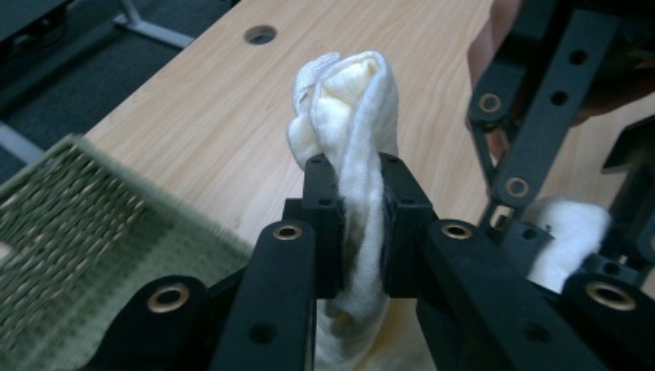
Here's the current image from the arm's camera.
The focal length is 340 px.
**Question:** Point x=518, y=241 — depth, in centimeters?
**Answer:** 11 centimeters, roughly.

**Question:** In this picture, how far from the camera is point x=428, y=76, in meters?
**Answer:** The depth is 0.43 meters.

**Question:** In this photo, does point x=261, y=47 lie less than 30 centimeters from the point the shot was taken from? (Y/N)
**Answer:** N

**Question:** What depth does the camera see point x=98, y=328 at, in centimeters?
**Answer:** I'd say 28 centimeters.

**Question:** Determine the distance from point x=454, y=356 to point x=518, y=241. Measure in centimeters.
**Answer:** About 6 centimeters.

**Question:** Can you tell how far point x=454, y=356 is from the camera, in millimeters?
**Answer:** Roughly 64 millimeters from the viewpoint.

